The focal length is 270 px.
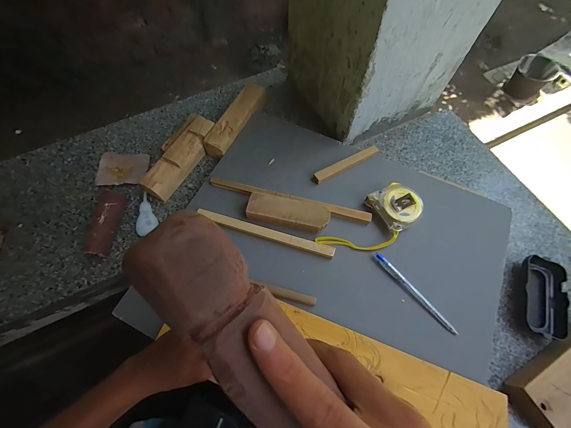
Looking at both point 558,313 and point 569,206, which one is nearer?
point 558,313

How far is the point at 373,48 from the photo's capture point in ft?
1.05

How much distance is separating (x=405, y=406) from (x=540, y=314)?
406 millimetres

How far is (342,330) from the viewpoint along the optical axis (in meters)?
0.34

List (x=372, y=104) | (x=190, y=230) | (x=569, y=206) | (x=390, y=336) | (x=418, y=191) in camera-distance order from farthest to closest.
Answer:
(x=569, y=206)
(x=418, y=191)
(x=372, y=104)
(x=390, y=336)
(x=190, y=230)

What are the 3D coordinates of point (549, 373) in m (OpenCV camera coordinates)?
(0.316, 0.192, 0.322)

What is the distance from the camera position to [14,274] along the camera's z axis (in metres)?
0.41

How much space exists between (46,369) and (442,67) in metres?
1.31

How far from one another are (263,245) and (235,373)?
0.931 feet

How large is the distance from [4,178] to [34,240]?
14.7 centimetres

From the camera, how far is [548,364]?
0.33m

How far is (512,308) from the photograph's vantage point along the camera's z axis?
1.247 feet

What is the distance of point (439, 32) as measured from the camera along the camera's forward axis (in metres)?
0.35

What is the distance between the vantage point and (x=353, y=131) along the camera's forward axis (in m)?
0.46

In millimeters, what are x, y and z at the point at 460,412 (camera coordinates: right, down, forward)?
(195, 221, 302)

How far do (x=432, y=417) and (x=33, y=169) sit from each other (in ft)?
2.30

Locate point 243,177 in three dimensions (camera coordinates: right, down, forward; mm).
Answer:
(-68, -59, 440)

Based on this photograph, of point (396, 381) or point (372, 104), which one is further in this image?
point (372, 104)

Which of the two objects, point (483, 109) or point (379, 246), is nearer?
point (379, 246)

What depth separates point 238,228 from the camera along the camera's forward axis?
0.39m

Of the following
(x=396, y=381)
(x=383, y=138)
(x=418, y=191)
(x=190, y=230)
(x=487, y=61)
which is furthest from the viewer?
(x=487, y=61)

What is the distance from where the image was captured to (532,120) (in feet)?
5.23

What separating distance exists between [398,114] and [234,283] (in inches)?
19.04
